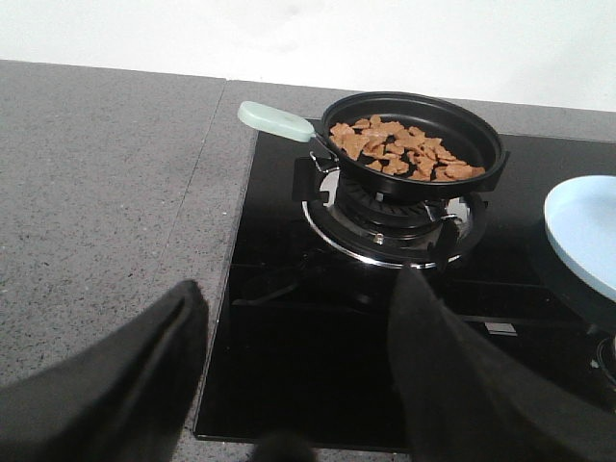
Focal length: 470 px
> Report the depth value at the point at x=577, y=357. I need it in inches.
14.2
> How far is the point at x=47, y=401 from where the picture was taken? I need it in inches.
2.6
> I wonder if the point at x=166, y=246 is further away from the camera than the point at x=80, y=310. (yes/no)
Yes.
